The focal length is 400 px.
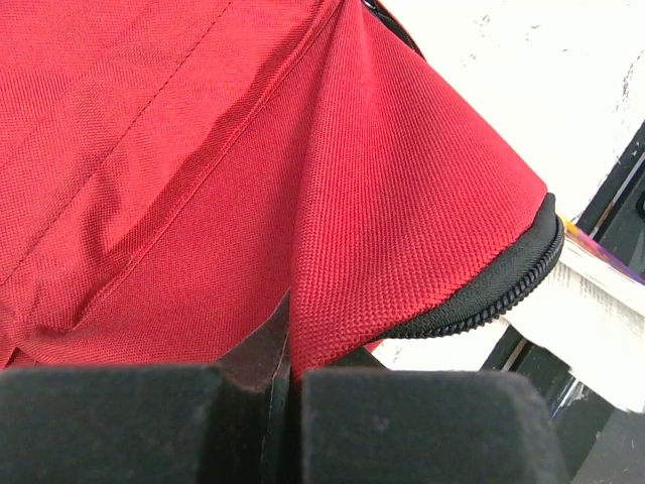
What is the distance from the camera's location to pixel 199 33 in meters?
0.266

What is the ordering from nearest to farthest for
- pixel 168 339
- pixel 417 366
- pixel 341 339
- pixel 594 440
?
pixel 341 339
pixel 168 339
pixel 417 366
pixel 594 440

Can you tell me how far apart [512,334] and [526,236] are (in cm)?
30.7

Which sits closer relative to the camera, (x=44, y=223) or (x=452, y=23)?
(x=44, y=223)

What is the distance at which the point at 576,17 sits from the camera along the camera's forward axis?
1.279 ft

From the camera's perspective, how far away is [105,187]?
10.21 inches

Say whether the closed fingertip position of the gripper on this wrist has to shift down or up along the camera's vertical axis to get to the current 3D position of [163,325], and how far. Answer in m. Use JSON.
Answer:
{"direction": "down", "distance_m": 0.031}

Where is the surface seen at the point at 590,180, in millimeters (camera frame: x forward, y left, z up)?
(398, -270, 67)

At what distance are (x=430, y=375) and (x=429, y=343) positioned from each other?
342 mm

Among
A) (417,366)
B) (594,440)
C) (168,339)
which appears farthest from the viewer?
(594,440)

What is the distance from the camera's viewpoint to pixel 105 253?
0.261 meters

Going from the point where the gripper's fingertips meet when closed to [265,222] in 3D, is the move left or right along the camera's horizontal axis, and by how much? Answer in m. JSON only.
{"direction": "left", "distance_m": 0.034}

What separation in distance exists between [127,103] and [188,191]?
7.0cm

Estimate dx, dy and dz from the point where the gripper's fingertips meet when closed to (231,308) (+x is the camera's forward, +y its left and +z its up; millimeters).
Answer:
(99, 53, -20)

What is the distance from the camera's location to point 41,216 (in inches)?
9.79

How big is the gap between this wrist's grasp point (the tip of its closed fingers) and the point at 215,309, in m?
0.120

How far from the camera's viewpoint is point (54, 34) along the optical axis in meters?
0.252

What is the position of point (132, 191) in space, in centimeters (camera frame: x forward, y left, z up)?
(26.4, 13.0, 3.8)

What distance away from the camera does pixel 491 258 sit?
0.106 metres

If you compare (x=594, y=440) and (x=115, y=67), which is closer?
(x=115, y=67)

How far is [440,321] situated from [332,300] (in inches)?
1.14

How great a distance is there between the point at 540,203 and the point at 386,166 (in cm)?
5.1

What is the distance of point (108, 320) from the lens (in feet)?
0.833

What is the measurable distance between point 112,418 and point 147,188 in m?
0.263

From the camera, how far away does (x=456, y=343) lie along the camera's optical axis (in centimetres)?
36.2

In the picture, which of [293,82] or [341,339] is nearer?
[341,339]

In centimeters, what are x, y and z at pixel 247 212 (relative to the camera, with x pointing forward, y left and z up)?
(27.1, 5.3, 2.4)
